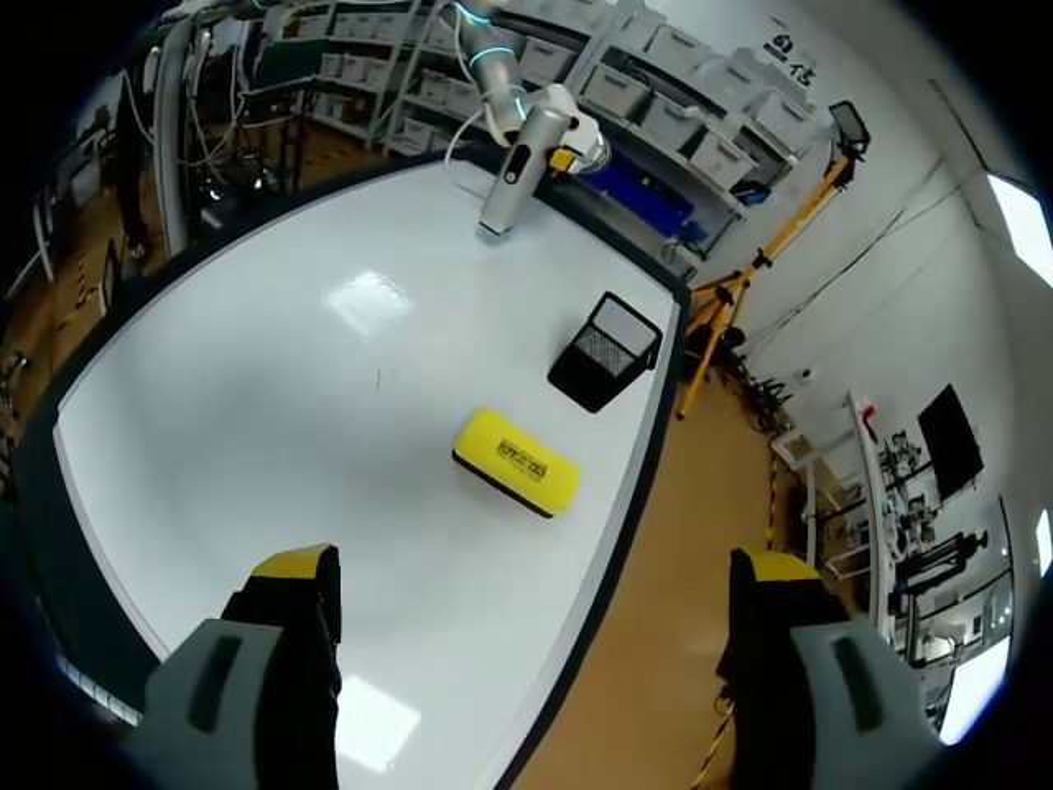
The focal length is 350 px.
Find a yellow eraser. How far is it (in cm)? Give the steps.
Location: (502, 453)
Edges: (464, 428), (570, 500)
Span in the image = sqrt((570 - 464)**2 + (500 - 428)**2) = 128 px
True span ~ 11.3 cm
Distance = focal length * true span / span in the image = 350 * 11.3 / 128 = 30.9 cm
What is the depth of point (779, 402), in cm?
235.8
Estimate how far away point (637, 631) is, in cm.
104.8
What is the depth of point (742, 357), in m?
2.342
